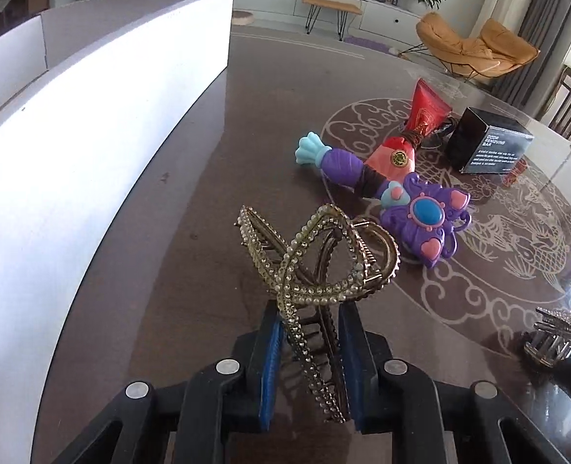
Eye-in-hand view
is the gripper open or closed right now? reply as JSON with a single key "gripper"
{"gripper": "open"}
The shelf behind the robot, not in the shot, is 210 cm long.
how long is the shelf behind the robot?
The shelf behind the robot is 210 cm long.
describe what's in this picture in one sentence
A dark gripper reaches over a brown table toward a beaded metallic object, with purple and red toy-like items and a small black box behind it and a white box wall on the left.
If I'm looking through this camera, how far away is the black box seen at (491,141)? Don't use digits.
twenty-four centimetres
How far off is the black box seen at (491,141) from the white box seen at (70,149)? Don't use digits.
thirty-three centimetres
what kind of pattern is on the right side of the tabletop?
pale lacy floral pattern
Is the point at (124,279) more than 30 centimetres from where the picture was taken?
no
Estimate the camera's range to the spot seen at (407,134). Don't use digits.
twenty-four centimetres
